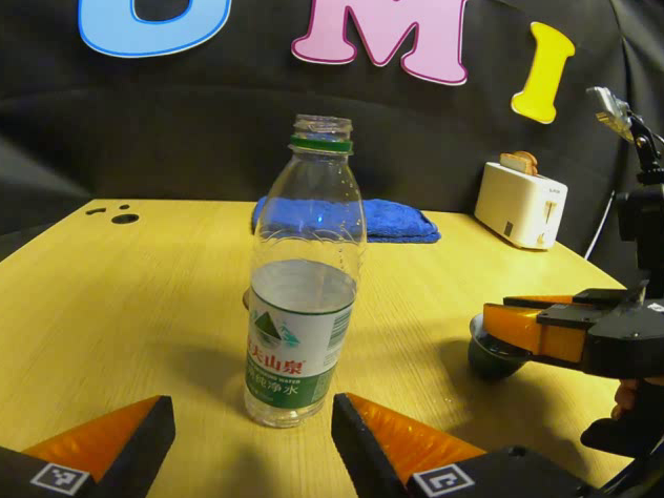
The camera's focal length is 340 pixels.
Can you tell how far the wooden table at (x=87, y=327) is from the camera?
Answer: 27.6 centimetres
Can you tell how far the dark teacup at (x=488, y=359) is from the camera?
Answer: 27.9 centimetres
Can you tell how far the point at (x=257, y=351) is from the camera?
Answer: 19.6 centimetres
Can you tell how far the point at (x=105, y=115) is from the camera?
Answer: 48.8 centimetres
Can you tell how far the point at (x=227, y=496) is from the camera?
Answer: 15.7 centimetres
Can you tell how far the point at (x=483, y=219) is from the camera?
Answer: 79.1 centimetres
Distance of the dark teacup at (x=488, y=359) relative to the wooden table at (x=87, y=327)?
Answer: 39.9 centimetres
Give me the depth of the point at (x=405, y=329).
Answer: 37.0 centimetres
